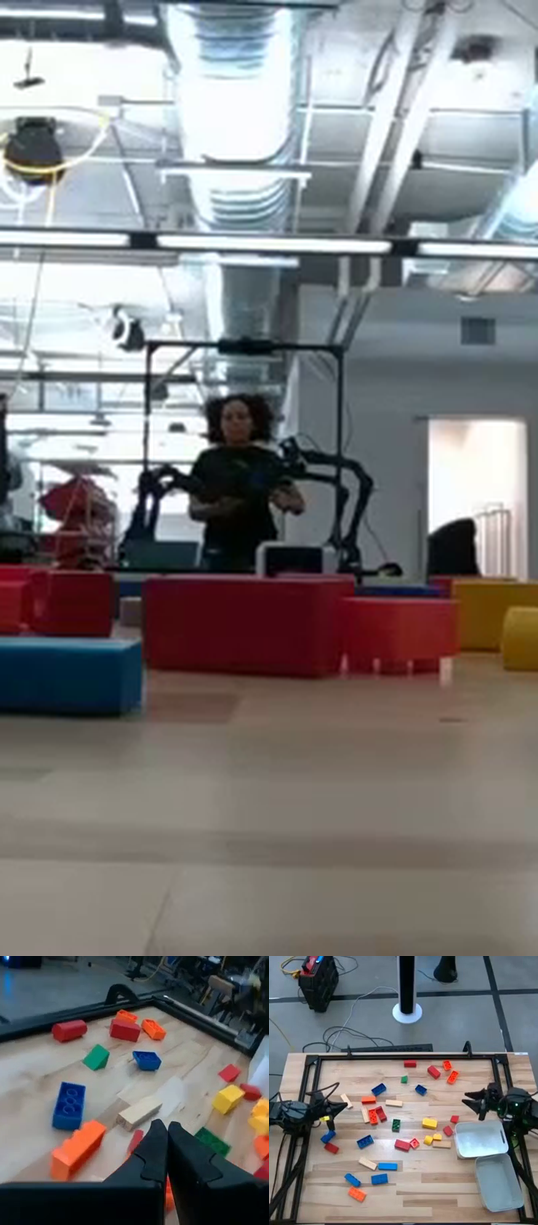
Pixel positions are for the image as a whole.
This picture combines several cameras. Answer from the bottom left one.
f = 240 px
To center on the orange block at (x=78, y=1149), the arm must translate left.
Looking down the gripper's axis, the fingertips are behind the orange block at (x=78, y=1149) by 4.1 inches.
